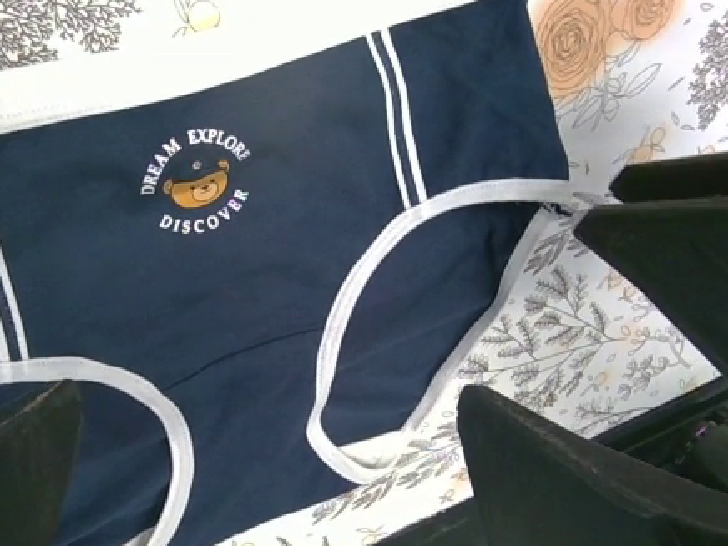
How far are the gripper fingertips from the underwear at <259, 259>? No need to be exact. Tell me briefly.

The underwear at <259, 259> is located 99 mm from the end effector's fingertips.

